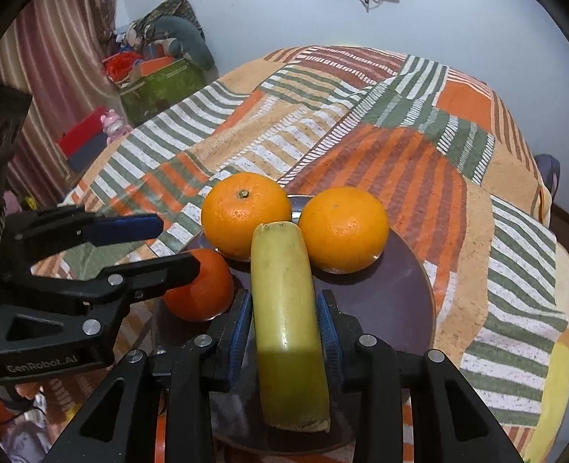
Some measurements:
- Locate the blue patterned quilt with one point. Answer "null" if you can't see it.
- null
